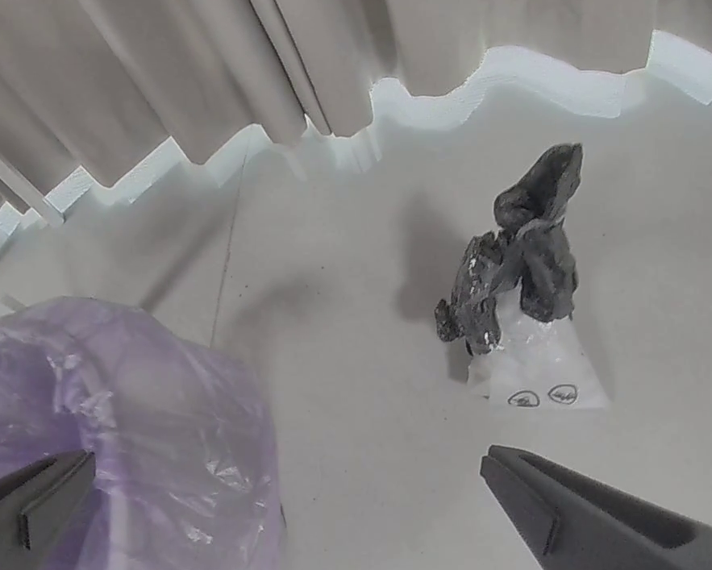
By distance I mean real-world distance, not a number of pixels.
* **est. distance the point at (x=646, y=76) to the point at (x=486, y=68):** 23 centimetres
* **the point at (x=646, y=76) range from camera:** 49 centimetres
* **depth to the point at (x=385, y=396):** 38 centimetres
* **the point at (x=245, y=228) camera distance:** 52 centimetres
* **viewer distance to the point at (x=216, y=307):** 47 centimetres
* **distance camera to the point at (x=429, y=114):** 55 centimetres
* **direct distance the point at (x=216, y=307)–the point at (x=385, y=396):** 22 centimetres
